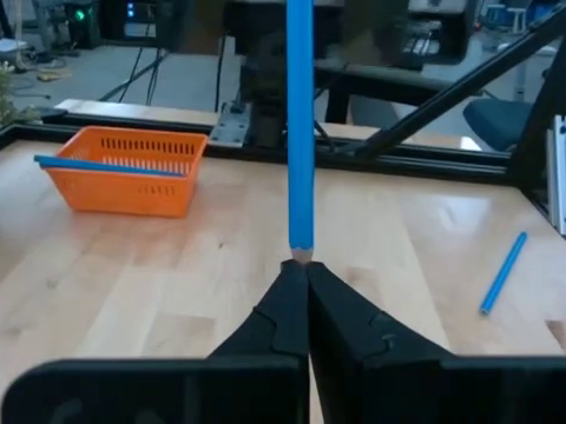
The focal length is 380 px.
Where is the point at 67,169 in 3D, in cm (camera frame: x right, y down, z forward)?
(-21.6, -4.3, 37.5)

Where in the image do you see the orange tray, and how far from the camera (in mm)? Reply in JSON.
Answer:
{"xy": [132, 177], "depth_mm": 376}

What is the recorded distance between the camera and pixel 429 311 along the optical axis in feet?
1.100

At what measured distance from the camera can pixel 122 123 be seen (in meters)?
0.587

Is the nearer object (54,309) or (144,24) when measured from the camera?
(144,24)

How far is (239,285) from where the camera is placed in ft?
1.120

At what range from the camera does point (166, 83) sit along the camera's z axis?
10.492 feet

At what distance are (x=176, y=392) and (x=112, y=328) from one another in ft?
0.964

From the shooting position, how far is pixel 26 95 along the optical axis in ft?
9.704

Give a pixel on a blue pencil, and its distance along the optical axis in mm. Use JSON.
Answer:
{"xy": [107, 167], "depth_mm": 380}

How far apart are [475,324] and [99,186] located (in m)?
0.376

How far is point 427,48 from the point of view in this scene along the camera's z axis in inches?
7.77

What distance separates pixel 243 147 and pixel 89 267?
0.894 feet

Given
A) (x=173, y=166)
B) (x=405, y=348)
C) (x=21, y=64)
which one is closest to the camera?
(x=405, y=348)

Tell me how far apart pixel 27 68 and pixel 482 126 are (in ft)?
12.715

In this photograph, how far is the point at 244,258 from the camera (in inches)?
14.67

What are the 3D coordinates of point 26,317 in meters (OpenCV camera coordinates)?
(-0.202, 0.083, 0.291)

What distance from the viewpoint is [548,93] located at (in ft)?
1.585

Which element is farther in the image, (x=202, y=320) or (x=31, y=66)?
(x=31, y=66)
